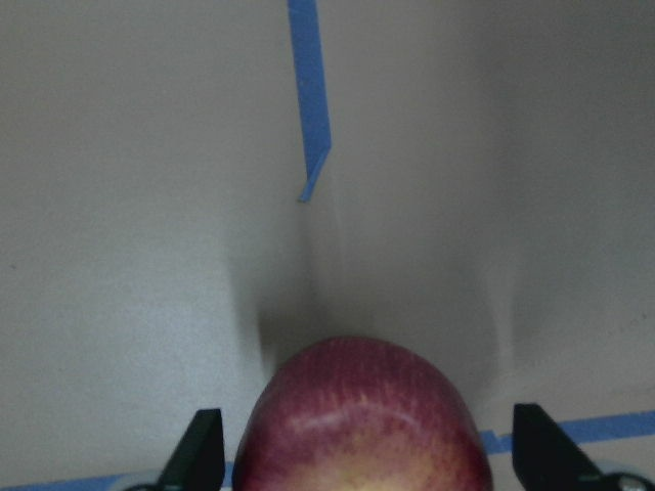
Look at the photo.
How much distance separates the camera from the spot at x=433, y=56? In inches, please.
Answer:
6.6
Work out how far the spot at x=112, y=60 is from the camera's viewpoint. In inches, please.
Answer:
6.5
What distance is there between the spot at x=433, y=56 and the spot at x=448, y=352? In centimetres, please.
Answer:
10.7
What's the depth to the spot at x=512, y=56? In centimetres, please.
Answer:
16.7
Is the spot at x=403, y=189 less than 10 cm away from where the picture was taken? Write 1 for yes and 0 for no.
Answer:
0
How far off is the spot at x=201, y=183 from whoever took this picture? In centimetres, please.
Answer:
17.0
